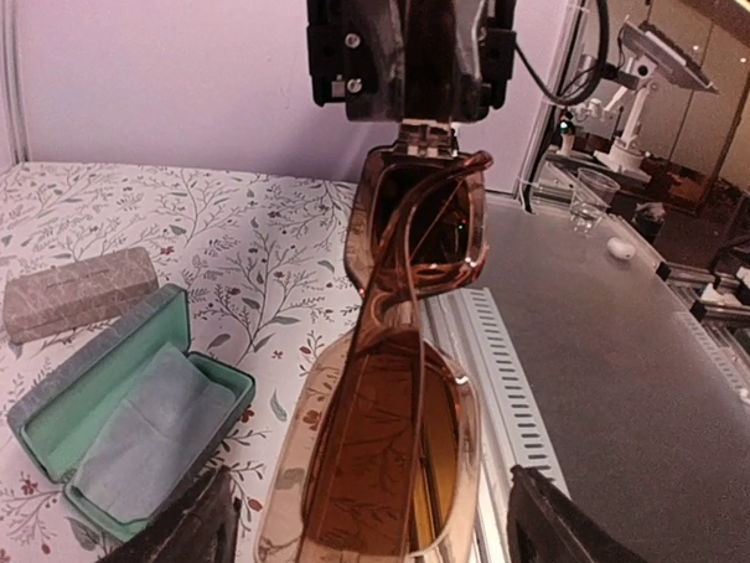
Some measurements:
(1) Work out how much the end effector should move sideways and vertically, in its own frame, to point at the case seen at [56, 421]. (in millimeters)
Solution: 186 mm to the left; 72 mm down
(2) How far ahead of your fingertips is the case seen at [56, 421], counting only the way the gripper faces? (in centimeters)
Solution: 7.4 cm
